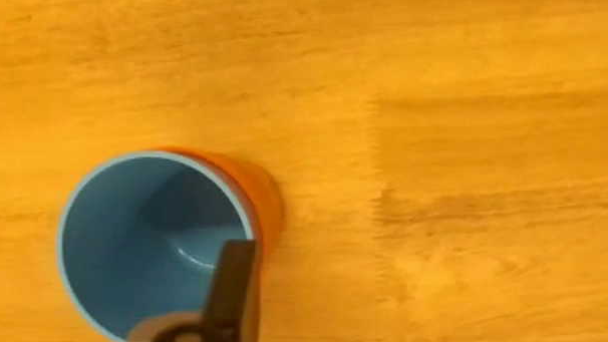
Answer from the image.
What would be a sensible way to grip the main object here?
Gently, by its rim.

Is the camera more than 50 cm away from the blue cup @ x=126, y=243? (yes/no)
No.

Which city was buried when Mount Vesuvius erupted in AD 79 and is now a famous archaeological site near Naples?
Pompeii was buried by that eruption, as was nearby Herculaneum.

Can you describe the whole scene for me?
A cup with a blue inside and an orange outside sits on a wooden surface with a warm yellow-brown grain. A dark part, probably belonging to the gripper, reaches in from the bottom edge and overlaps the cup's rim. The rest of the surface in view is clear.

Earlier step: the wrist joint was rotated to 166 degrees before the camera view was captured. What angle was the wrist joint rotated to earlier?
The wrist joint was rotated to 166 degrees.

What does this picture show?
It shows a close view from above of an orange cup with a blue interior on a wooden surface, with a dark part in front of it.

